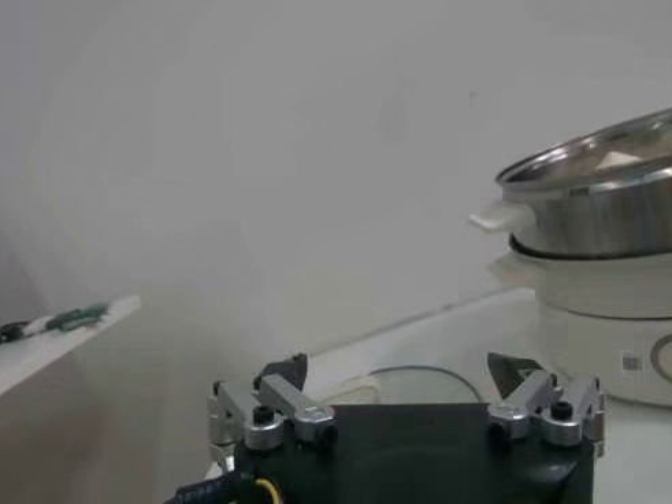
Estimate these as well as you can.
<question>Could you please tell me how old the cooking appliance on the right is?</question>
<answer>Sorry, I can't tell its age.</answer>
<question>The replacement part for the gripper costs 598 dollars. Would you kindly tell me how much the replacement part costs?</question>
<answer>The replacement part costs 598 dollars.</answer>
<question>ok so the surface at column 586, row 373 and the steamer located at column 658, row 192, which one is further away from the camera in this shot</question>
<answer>the surface at column 586, row 373</answer>
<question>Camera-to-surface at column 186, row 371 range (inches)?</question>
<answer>about 32.0 inches</answer>
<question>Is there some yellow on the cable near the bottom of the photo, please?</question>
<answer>Yes, there is.</answer>
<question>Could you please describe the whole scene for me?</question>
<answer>A robot gripper with metal-jointed fingers is at the bottom of the view, facing a plain pale wall. On the right, a cooking appliance with a metal upper section stands on a white surface. On the left, a white ledge holds a few small dark and green items.</answer>
